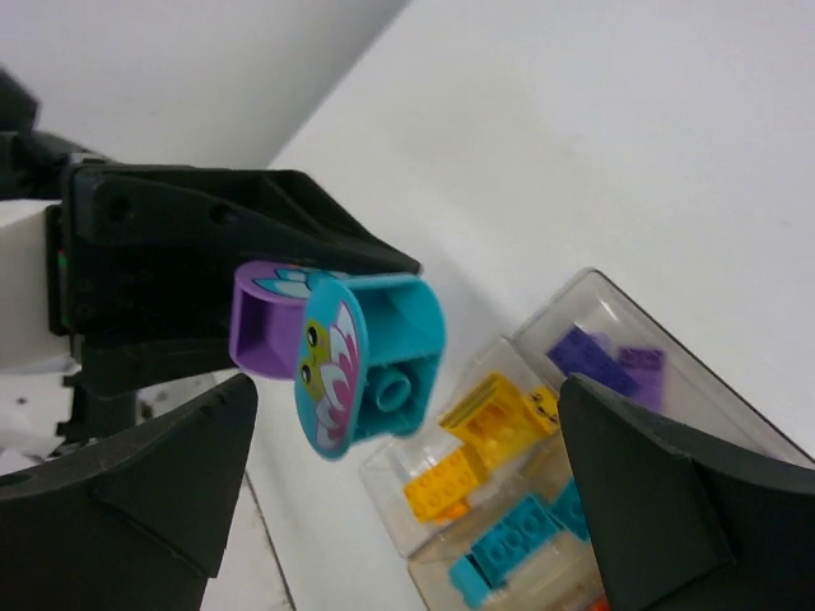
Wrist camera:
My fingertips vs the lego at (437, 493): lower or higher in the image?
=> higher
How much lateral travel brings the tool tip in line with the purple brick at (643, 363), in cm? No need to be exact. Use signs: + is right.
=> +16
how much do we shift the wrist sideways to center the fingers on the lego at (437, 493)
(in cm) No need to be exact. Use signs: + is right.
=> +2
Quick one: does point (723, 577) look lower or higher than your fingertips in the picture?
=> lower
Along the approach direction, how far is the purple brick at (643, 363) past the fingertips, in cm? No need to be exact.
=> 12
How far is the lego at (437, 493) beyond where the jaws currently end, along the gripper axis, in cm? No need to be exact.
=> 7
